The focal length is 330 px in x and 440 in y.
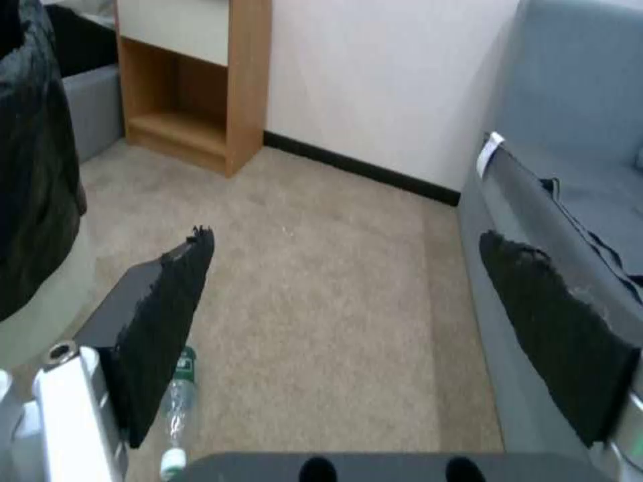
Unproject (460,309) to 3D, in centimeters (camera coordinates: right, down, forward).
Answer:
(35.9, 13.1, 84.8)

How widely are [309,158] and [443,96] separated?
0.546 m

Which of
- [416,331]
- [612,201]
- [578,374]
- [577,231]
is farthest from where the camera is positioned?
[416,331]

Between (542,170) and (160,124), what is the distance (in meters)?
1.156

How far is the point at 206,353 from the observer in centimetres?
60.4

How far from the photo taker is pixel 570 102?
0.957 metres

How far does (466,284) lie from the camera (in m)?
0.932

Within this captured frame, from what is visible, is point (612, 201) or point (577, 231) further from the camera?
point (612, 201)

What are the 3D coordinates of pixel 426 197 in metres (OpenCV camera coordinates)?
(0.420, -0.137, 1.320)

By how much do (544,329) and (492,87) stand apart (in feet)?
4.087

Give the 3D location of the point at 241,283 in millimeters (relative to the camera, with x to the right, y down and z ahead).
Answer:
(-189, 71, 757)

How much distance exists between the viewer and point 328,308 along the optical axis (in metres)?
0.756

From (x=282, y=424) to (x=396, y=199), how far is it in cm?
86.8

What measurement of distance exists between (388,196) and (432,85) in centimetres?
33.6

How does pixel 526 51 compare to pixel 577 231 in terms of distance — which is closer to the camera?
pixel 577 231

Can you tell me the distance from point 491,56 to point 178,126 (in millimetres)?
1108

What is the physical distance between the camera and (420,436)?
0.567m

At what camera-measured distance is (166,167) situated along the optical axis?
3.558 ft

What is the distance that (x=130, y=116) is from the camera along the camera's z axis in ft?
3.693

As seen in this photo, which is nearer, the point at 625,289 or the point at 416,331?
the point at 625,289

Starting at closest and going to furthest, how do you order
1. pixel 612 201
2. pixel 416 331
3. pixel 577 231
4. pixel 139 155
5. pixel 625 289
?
pixel 625 289 → pixel 577 231 → pixel 612 201 → pixel 416 331 → pixel 139 155

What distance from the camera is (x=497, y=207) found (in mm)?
775

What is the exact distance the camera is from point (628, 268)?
1.336ft
